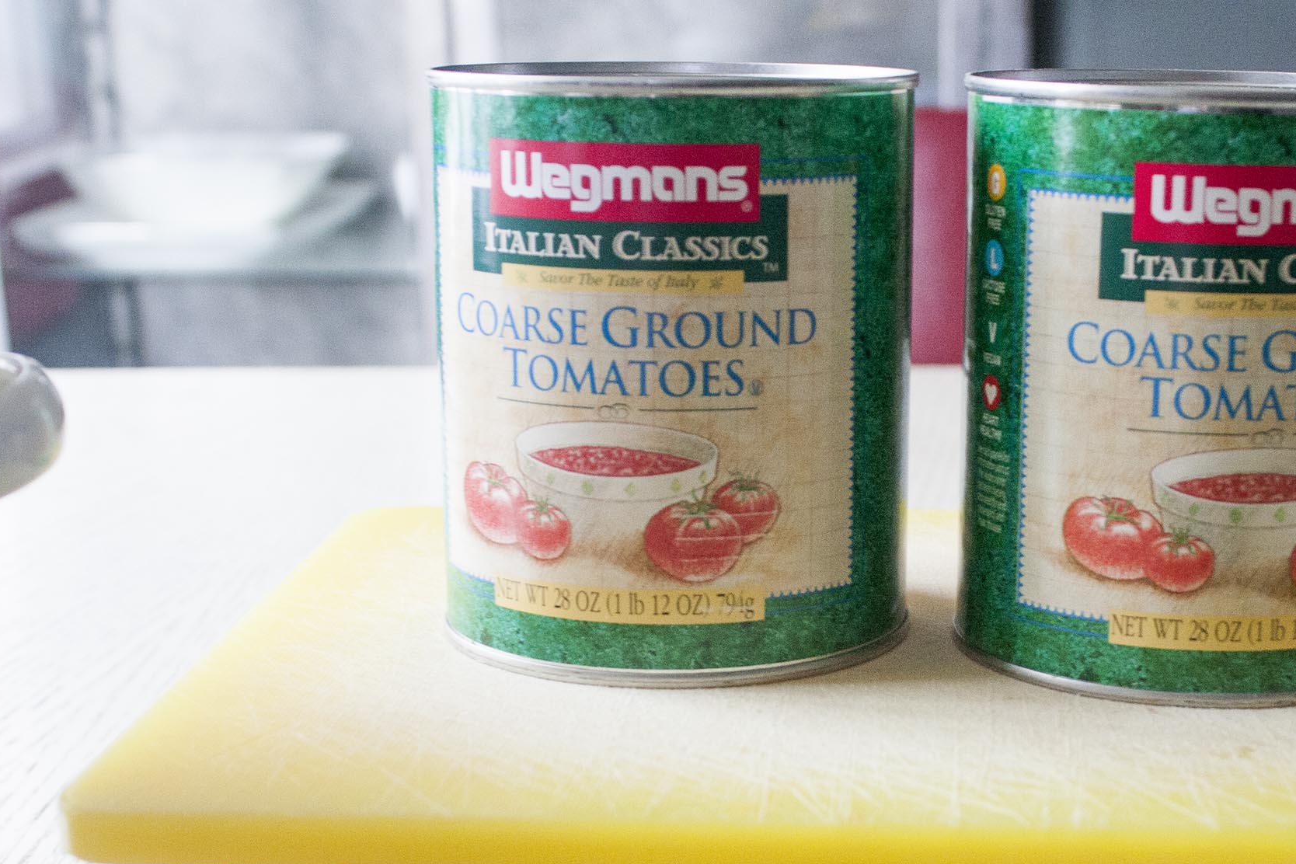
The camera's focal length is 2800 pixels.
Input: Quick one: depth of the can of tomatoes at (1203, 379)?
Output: ~0.547 metres
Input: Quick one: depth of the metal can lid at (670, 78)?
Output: ~0.538 metres
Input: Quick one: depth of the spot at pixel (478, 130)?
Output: ~0.556 metres
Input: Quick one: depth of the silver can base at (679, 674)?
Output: ~0.578 metres
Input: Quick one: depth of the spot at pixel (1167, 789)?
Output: ~0.531 metres
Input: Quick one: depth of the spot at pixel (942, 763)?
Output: ~0.543 metres
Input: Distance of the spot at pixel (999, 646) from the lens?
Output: ~0.591 metres
